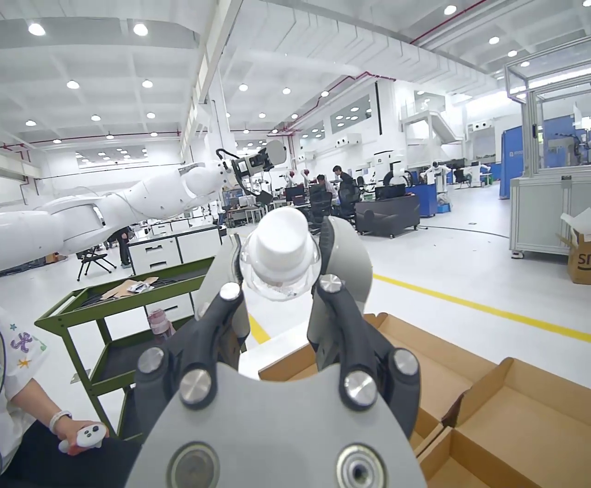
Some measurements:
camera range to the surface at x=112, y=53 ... 357 cm
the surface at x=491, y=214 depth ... 337 cm
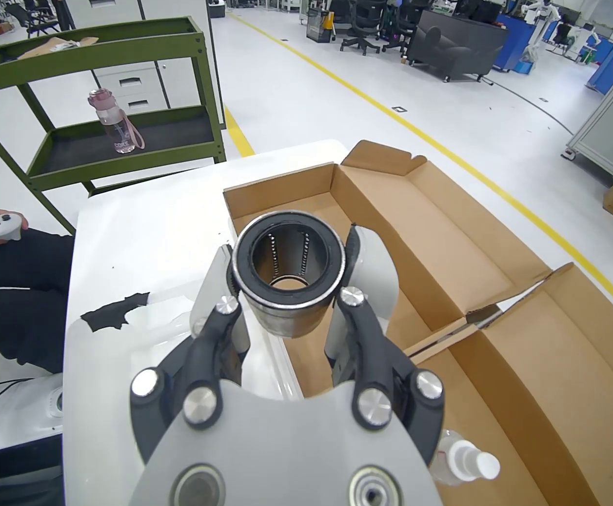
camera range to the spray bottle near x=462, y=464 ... 15 cm
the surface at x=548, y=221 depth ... 129 cm
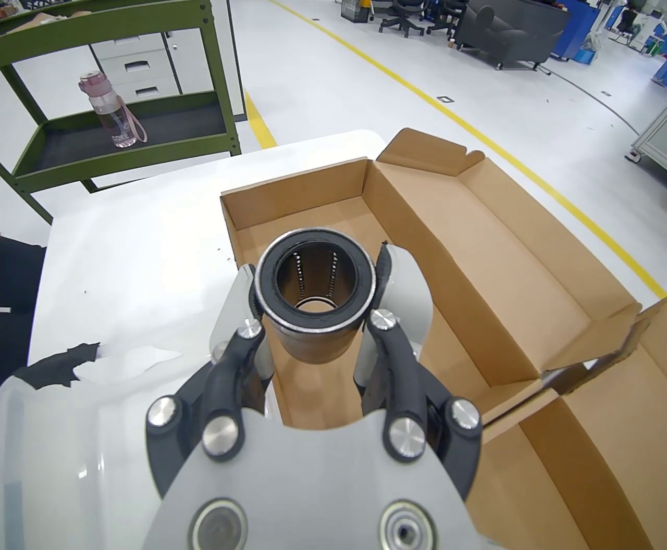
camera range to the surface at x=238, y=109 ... 164 cm
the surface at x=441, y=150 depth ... 37 cm
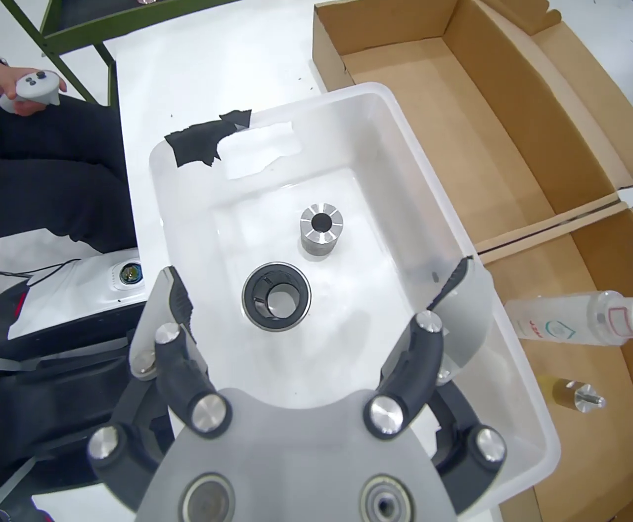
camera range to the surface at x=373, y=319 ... 23 cm
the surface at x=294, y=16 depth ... 34 cm
